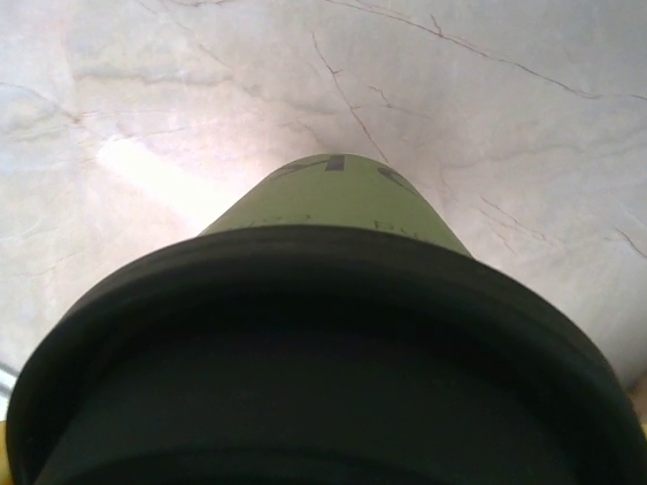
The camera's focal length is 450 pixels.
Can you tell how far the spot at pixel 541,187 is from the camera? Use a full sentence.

Along the camera's viewing axis, the spot at pixel 541,187 is 18.0 cm out.

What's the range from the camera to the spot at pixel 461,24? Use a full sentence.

The spot at pixel 461,24 appears at a camera distance of 16.1 cm.

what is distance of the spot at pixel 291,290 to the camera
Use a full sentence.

The range from the camera to the spot at pixel 291,290 is 4.9 cm.

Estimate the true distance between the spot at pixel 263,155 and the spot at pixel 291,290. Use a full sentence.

The Euclidean distance from the spot at pixel 263,155 to the spot at pixel 291,290 measures 14.3 cm.

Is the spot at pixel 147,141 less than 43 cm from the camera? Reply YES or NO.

YES.

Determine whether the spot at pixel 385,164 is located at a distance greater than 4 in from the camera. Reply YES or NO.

YES.

